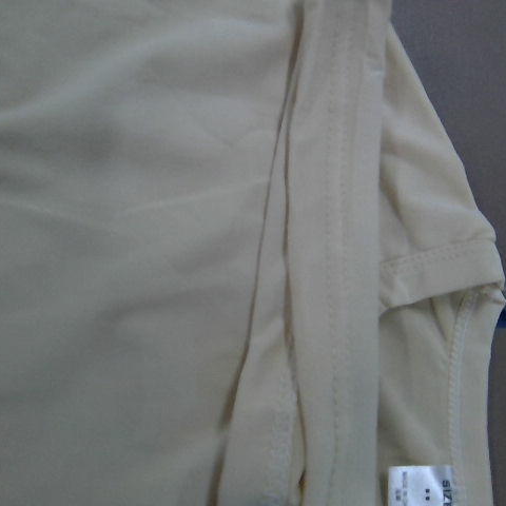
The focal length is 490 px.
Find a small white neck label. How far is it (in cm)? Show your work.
Location: (415, 485)
Edges: (388, 485), (453, 485)
Apparent span = 453 − 388 = 65 px
Real span ≈ 2.4 cm
Distance = focal length × real span ÷ apparent span = 490 × 2.4 ÷ 65 = 18.1 cm
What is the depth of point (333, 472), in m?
0.172
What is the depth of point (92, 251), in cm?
18.1
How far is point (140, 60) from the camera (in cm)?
19.7
